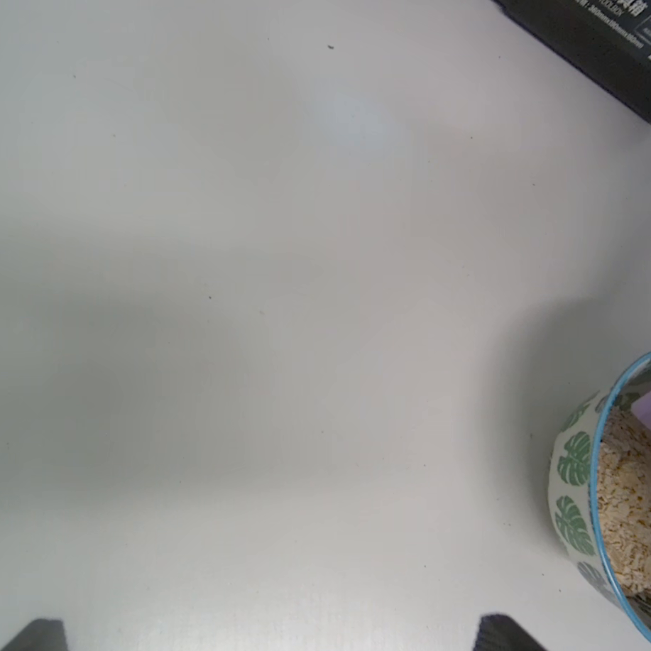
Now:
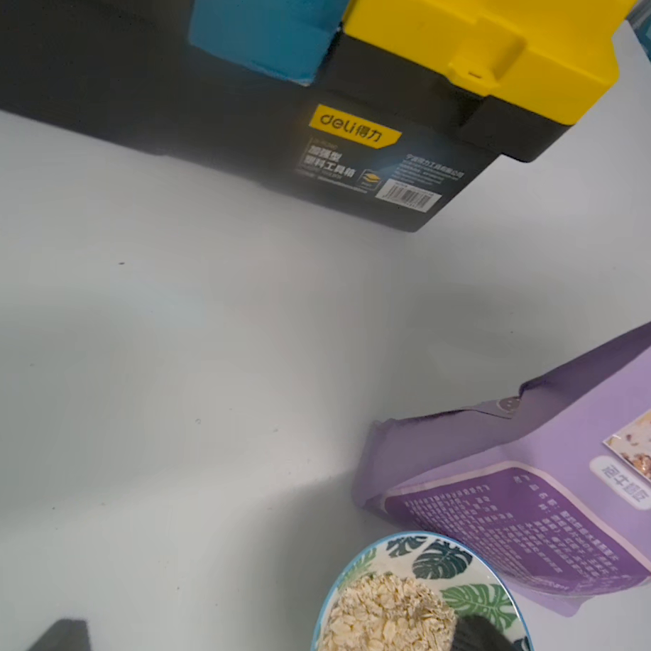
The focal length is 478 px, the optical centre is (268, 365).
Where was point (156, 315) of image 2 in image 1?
[355, 121]
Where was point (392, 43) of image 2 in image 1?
out of view
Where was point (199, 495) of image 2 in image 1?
[361, 339]
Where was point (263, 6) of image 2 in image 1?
out of view
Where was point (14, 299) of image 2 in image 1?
[207, 46]
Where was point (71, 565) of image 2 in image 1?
[214, 363]
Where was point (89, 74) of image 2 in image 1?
out of view
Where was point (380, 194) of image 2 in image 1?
out of view
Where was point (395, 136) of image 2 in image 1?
out of view
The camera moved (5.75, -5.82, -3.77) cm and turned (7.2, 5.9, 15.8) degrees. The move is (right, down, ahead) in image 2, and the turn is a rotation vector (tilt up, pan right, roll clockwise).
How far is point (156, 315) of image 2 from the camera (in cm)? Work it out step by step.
Same point in image 1: (355, 121)
Lens distortion: small, but non-square pixels can throw off triangulation
Depth: about 28.7 cm
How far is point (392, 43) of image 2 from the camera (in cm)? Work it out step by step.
Same point in image 1: out of view, so can't triangulate
Depth: about 22.3 cm
